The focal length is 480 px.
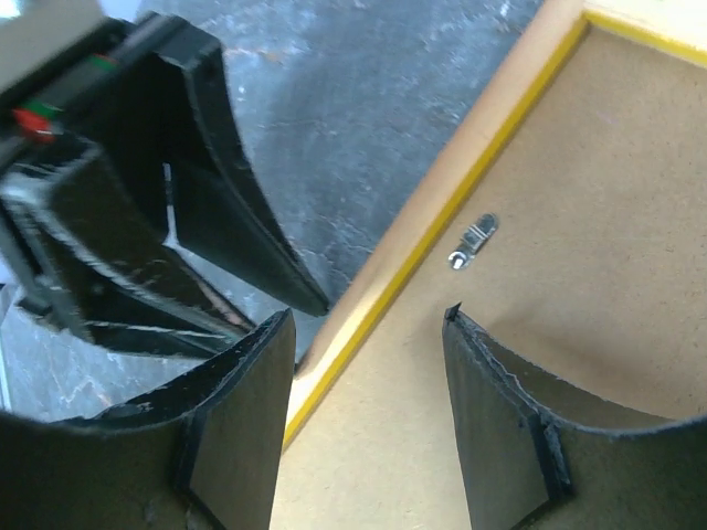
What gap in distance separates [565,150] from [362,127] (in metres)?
0.10

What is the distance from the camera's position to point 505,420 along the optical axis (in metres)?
0.08

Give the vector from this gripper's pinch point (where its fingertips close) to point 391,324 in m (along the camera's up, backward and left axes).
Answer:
(-0.006, -0.039, -0.010)

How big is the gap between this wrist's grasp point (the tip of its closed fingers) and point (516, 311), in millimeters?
51

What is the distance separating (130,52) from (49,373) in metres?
0.40

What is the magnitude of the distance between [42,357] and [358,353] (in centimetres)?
39.4

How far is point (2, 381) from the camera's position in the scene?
0.52 metres

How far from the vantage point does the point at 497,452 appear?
0.278ft

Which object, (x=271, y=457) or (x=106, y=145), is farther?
(x=106, y=145)

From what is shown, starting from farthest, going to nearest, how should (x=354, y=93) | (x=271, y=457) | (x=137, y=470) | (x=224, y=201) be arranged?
(x=354, y=93) > (x=224, y=201) > (x=271, y=457) > (x=137, y=470)

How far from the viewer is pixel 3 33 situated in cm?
11.6

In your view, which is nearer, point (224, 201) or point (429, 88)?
point (224, 201)

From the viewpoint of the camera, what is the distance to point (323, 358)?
199 millimetres

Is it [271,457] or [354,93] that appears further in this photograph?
[354,93]

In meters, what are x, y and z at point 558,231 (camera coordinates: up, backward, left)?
(0.011, -0.154, -0.067)

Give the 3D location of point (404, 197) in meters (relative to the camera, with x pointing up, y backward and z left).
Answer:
(0.029, -0.207, -0.023)

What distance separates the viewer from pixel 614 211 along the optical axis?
14.3 cm

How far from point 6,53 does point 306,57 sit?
172 millimetres

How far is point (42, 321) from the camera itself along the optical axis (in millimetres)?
178

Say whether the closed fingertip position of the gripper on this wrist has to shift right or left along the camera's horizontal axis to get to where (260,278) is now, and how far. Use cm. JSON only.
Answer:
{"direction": "left", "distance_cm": 4.5}

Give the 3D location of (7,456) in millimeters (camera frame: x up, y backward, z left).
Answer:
(-15, -38, 27)

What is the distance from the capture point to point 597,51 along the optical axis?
15.2 centimetres

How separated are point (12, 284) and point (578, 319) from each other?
0.65 metres

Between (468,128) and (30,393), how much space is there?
483 mm

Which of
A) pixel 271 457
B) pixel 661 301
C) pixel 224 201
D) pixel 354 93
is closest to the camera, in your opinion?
pixel 271 457

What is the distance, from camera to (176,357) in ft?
0.64

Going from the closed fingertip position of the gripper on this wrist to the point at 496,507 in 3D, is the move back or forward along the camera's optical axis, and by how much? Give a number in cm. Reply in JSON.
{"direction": "back", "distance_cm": 6.4}
